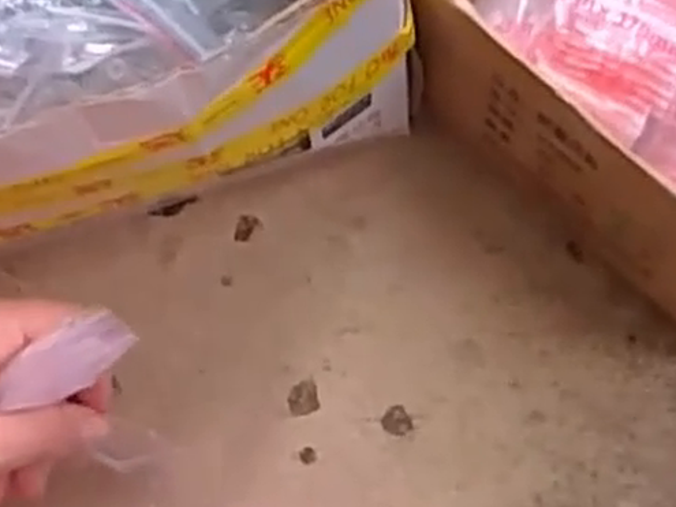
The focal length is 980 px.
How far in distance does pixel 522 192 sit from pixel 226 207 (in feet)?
0.58

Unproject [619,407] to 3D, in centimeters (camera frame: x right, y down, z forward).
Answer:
(15.8, 8.7, 54.4)

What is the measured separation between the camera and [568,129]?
475mm

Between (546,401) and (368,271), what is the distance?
0.13 meters

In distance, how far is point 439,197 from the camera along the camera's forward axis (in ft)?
1.92

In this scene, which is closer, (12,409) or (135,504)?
(12,409)

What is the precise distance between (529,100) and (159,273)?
9.35 inches

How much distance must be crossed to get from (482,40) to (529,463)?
229 millimetres

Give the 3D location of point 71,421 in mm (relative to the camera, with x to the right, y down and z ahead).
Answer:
(-112, 71, 413)

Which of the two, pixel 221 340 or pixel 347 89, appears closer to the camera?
pixel 347 89

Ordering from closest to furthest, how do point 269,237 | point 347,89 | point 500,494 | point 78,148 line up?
point 78,148, point 347,89, point 500,494, point 269,237

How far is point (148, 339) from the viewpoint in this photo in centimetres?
56.7

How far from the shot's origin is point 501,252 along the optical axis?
573 mm

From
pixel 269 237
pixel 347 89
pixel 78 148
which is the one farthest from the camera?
pixel 269 237

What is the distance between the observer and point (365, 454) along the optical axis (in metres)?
0.54

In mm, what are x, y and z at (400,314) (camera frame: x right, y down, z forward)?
(36, 36, 569)

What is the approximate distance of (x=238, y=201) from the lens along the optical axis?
597 millimetres

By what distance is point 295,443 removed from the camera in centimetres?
54.8

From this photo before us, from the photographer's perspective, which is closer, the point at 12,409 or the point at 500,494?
the point at 12,409

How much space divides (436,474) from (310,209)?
0.17 meters

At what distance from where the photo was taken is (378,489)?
0.54 m

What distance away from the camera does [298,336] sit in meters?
0.57

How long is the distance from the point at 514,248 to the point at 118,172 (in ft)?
0.80
